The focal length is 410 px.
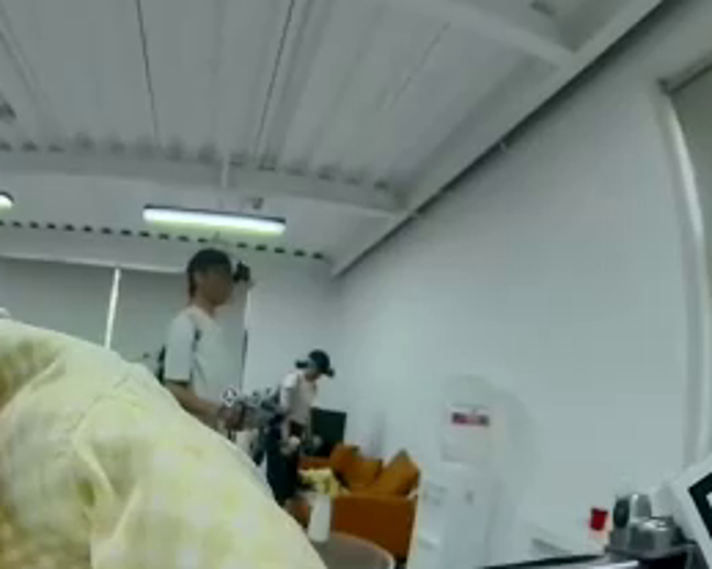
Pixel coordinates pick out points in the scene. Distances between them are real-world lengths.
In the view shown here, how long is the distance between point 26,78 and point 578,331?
10.834ft

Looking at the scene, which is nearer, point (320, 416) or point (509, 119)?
point (509, 119)

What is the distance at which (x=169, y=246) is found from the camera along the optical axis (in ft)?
13.353

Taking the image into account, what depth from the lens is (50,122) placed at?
241.5cm

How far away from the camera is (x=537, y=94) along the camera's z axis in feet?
7.226

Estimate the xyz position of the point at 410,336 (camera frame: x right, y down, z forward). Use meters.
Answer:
(0.448, 0.412, 3.478)

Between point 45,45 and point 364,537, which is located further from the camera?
point 364,537

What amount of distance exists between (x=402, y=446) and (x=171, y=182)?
8.994 ft

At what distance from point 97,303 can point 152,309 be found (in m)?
0.594

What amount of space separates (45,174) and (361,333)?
334.4 cm

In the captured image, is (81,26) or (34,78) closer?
(81,26)

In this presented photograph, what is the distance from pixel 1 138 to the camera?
8.055ft

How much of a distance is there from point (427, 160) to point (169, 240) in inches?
102.53

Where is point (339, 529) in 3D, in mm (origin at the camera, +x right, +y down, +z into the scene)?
(-26, 1553, 2432)

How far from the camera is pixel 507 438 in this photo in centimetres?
219.2

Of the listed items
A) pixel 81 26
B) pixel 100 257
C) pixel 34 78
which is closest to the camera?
pixel 81 26

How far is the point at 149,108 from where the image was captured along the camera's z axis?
8.185ft

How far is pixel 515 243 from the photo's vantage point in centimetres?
251.0

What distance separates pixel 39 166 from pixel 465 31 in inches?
119.57

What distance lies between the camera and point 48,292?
3.474 metres

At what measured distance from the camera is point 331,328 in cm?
493.0

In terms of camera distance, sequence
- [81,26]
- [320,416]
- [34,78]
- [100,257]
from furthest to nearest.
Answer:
[320,416]
[100,257]
[34,78]
[81,26]

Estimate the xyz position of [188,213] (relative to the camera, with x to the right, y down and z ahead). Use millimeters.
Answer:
(-1312, -621, 3219)
